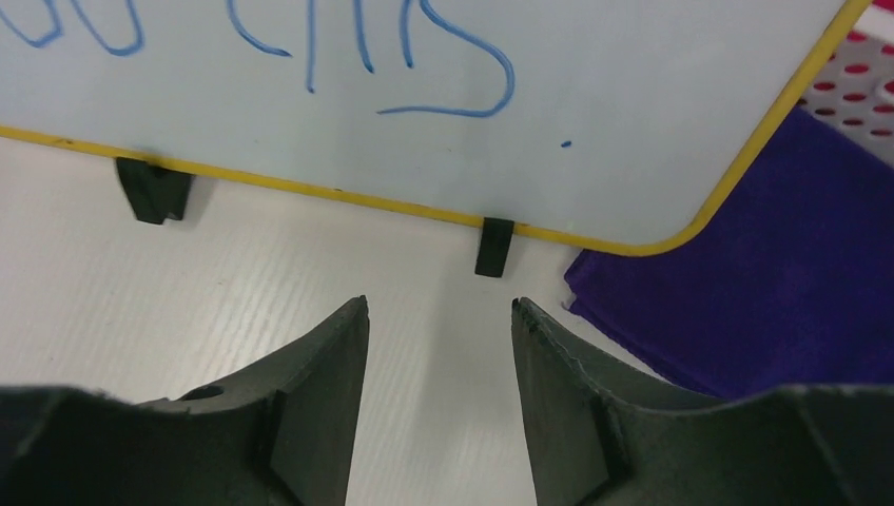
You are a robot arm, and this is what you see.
**From the wrist camera, does the board near (572, 116) show up left or right of the gripper? Tell me briefly.**
To bring the tool in line with the board near (572, 116), nudge it right.

**How far into the scene is the board near (572, 116), counting from the camera? Tell me briefly.**
The estimated depth of the board near (572, 116) from the camera is 0.160 metres.

